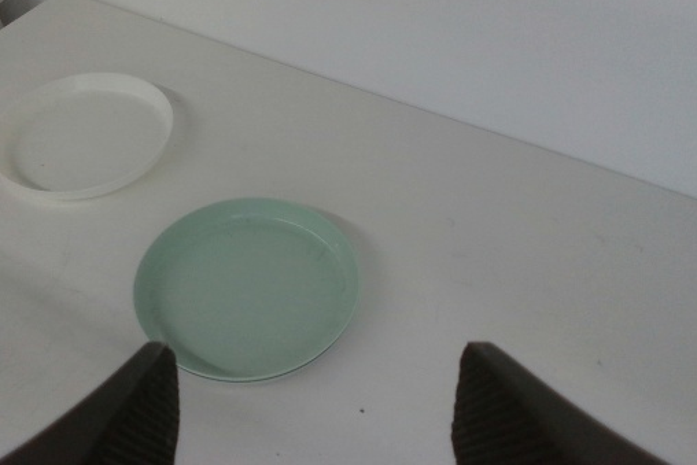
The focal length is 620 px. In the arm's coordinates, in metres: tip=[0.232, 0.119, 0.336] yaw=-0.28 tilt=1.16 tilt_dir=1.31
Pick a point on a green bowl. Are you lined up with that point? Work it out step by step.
Green bowl: at (246, 290)
Where the gripper would land if lowered vertically: below the image
Offset right in the image ≈ -0.056 m
Offset up in the image ≈ 0.270 m
Image right, in the arm's axes = (cos(yaw), sin(yaw)) = (cos(-0.28), sin(-0.28)) = (0.961, -0.276)
Image up, in the arm's axes = (-sin(yaw), cos(yaw)) = (0.276, 0.961)
Move = offset right × image right + offset up × image up = -0.056 × (0.961, -0.276) + 0.270 × (0.276, 0.961) = (0.021, 0.275) m
Goal = tip + move = (0.232, 0.119) + (0.021, 0.275) = (0.253, 0.394) m
Distance to move = √(0.021² + 0.275²) = 0.276 m
Lined up (within 0.02 m)? 0.276 ≥ 0.02, so no
